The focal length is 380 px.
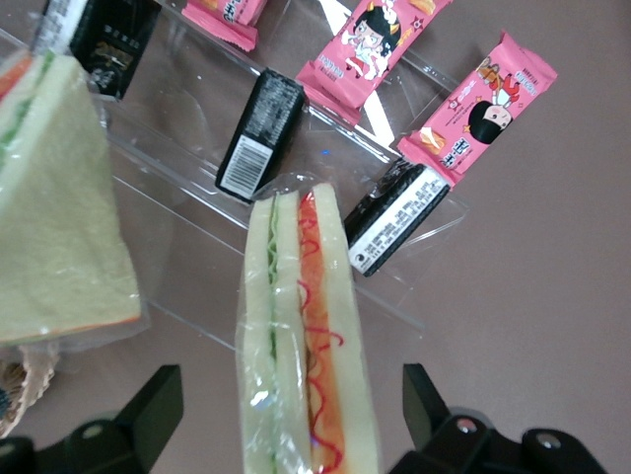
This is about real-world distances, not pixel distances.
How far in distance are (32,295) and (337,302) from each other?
0.13 m

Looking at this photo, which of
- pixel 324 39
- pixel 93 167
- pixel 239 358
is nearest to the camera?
pixel 239 358

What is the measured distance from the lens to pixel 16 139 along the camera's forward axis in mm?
157

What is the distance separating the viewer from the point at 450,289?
15.01 inches

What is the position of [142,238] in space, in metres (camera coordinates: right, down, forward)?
(-0.176, 0.001, 0.375)

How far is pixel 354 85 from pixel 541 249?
0.25m

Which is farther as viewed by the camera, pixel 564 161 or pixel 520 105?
pixel 564 161

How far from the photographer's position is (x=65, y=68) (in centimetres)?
17.8

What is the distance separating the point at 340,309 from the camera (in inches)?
6.63

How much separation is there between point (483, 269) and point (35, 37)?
15.24 inches

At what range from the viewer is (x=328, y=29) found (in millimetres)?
329

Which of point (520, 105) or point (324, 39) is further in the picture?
point (324, 39)

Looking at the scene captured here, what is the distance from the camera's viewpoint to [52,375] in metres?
0.38

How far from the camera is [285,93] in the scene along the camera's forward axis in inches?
8.16

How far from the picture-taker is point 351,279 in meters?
0.18

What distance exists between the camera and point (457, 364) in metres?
0.40

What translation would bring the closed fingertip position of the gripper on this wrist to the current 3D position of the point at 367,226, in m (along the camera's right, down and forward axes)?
(0.038, -0.060, 0.073)

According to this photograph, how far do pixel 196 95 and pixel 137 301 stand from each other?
205 mm

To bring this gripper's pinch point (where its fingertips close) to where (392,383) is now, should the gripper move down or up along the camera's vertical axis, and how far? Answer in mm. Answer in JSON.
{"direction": "down", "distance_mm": 103}

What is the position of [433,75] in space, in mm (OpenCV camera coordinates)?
(101, -144, 337)

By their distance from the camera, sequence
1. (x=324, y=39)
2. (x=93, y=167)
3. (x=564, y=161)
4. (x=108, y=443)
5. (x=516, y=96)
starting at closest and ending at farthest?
(x=108, y=443), (x=93, y=167), (x=516, y=96), (x=324, y=39), (x=564, y=161)

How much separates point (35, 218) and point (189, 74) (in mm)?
230

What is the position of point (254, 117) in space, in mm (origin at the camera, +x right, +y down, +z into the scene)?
(-36, -67, 211)

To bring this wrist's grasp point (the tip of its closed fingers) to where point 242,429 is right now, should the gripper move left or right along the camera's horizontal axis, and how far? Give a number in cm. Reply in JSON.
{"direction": "left", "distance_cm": 2.0}

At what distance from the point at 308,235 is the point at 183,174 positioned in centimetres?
21.8

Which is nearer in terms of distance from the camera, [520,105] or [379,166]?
[520,105]

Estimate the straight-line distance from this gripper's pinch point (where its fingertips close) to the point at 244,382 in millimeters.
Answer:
23
